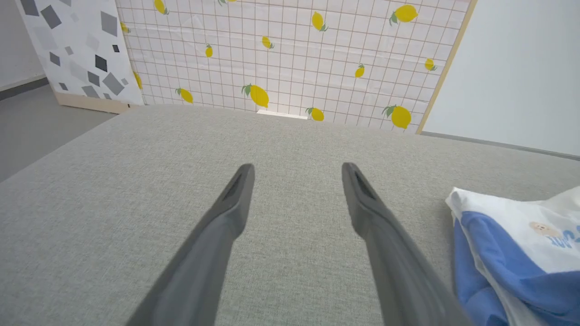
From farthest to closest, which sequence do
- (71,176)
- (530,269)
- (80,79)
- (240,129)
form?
(80,79) → (240,129) → (71,176) → (530,269)

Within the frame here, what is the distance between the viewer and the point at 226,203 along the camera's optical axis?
0.092 meters

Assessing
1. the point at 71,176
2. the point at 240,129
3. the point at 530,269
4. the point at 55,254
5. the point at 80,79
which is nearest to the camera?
the point at 530,269

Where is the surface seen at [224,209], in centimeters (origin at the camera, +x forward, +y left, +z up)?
(9.0, 2.6, -2.2)

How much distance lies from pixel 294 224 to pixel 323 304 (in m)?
0.076

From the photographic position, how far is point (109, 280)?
17.2cm

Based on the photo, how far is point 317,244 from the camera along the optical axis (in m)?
0.210

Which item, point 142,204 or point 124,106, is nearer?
point 142,204

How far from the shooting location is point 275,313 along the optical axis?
0.534 feet

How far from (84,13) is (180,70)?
0.438m

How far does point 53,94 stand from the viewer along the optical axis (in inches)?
51.77

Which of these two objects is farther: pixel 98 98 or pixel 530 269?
pixel 98 98

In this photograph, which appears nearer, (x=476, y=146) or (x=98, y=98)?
(x=476, y=146)

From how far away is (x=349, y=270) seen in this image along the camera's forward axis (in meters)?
0.192

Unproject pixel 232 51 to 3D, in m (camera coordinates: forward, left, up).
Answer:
(0.873, 0.219, 0.408)

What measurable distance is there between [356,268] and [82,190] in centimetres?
31.0

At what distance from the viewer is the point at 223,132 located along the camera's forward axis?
0.373m

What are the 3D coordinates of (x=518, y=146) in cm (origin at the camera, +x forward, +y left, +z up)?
(103.4, -112.4, 4.0)

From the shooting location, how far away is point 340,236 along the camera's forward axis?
0.220m

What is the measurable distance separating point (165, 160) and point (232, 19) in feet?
2.338

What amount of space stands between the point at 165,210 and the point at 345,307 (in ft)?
0.635

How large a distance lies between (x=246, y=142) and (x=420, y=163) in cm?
26.9

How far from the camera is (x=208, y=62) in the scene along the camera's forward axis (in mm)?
912
